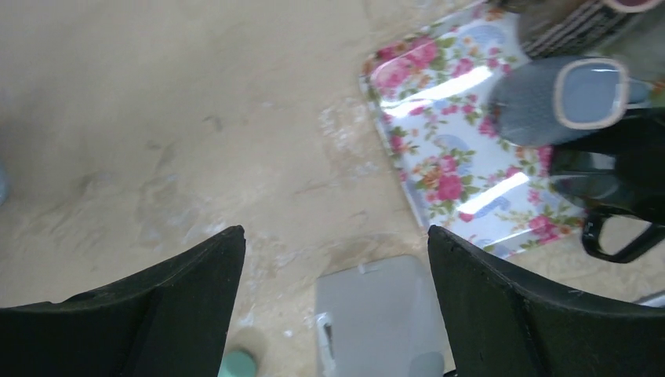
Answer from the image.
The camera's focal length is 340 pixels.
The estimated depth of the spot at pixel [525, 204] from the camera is 30.8 centimeters.
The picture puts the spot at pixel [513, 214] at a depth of 31.0 centimeters.
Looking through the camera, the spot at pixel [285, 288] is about 35.2 centimeters away.
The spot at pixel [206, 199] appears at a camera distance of 34.4 centimeters.
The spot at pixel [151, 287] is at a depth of 8.0 centimeters.
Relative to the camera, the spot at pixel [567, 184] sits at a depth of 28.0 centimeters.
